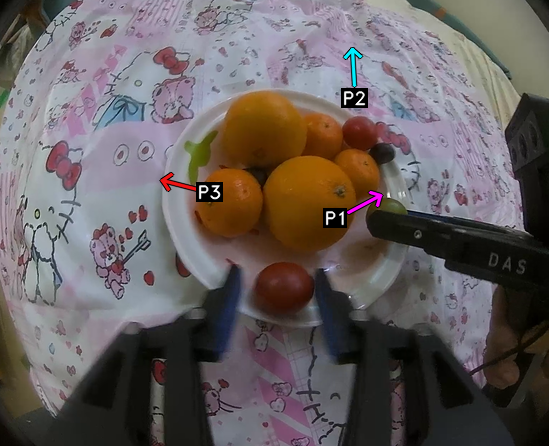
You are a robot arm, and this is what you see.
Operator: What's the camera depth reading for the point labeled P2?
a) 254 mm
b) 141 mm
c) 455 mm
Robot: a
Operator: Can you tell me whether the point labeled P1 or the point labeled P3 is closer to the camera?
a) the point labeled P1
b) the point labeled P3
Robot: b
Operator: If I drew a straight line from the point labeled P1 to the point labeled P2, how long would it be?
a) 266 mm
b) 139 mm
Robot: a
